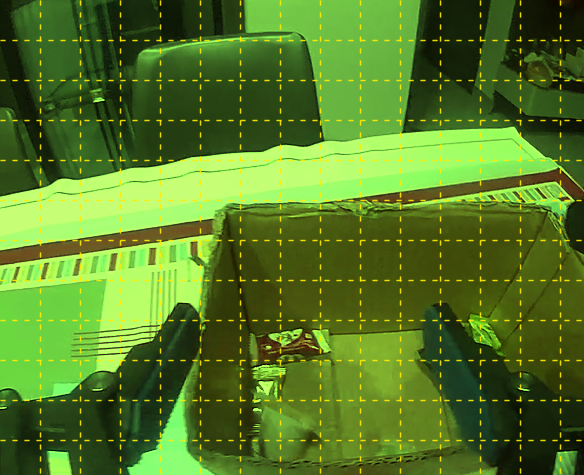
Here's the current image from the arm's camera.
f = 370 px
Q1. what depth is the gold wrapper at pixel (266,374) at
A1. 27.8 cm.

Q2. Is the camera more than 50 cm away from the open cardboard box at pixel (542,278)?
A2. No.

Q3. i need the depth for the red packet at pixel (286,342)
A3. 28.7 cm.

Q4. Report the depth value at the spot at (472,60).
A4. 233.3 cm.

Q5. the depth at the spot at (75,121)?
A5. 125.6 cm.

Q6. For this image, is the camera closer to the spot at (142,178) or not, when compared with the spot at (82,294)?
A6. No.

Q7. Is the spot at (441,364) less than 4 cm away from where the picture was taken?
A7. No.

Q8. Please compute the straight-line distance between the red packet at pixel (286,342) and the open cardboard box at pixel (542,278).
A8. 20.7 cm.

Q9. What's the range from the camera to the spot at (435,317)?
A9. 10.5 cm.

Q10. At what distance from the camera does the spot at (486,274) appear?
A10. 26.1 cm.

